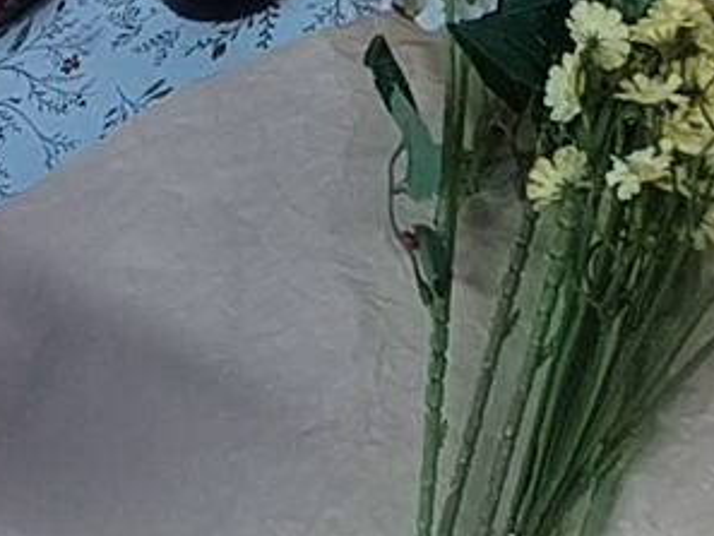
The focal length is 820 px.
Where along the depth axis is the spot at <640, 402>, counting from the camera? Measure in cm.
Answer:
23.3 cm
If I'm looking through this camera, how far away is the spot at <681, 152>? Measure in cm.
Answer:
22.9 cm
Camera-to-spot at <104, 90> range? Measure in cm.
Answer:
42.6 cm
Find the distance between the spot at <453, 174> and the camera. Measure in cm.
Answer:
28.2 cm
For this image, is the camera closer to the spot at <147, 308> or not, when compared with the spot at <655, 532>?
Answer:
no
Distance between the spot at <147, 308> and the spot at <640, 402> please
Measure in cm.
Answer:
20.8 cm
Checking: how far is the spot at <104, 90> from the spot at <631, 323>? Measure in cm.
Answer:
31.2 cm
